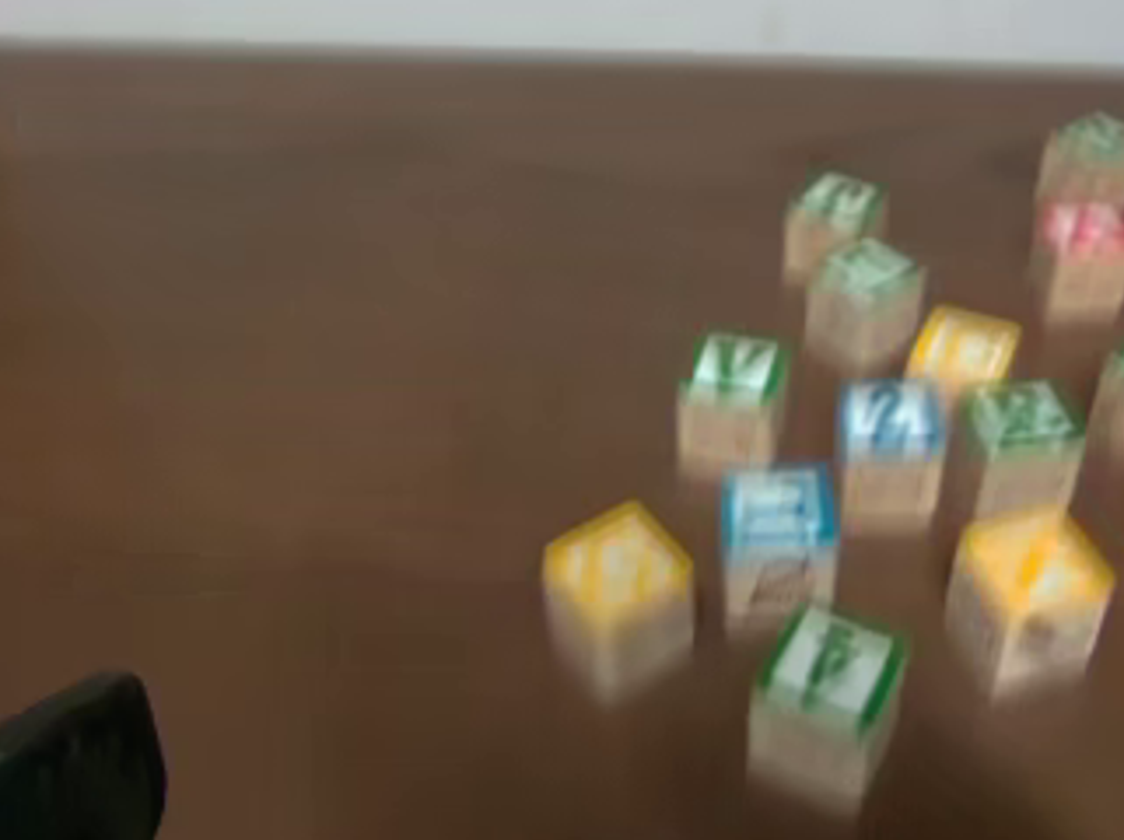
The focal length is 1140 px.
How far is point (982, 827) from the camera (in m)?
0.27
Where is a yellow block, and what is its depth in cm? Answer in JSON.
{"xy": [618, 565], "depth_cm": 29.7}
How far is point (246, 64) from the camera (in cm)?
61.6
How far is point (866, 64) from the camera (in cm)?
59.7
